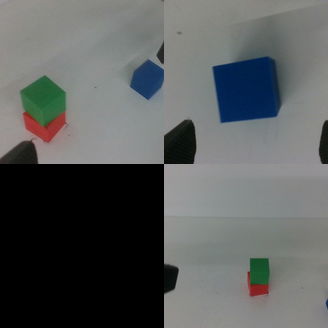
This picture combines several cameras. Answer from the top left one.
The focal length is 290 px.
**how far apart the blue cube at (148, 79) and the spot at (19, 42)
Answer in a sentence.**
The 3D distance between the blue cube at (148, 79) and the spot at (19, 42) comes to 313 mm.

**Along the viewing direction, how far away is the blue cube at (148, 79)? Answer in a sentence.**
Relative to the camera, the blue cube at (148, 79) sits at a depth of 554 mm.

**Which is at less depth: the spot at (19, 42) or the spot at (112, 133)? Answer in a sentence.**
Comparing the spot at (19, 42) and the spot at (112, 133), the smaller distance from the camera belongs to the spot at (112, 133).

**i need the depth for the spot at (93, 97)
Answer in a sentence.**
The photo places the spot at (93, 97) at a depth of 587 mm.

**From the camera's point of view, is the spot at (151, 157) or the spot at (32, 9) farther away? Answer in a sentence.**
Of the spot at (32, 9) and the spot at (151, 157), the more remote from the camera is the spot at (32, 9).

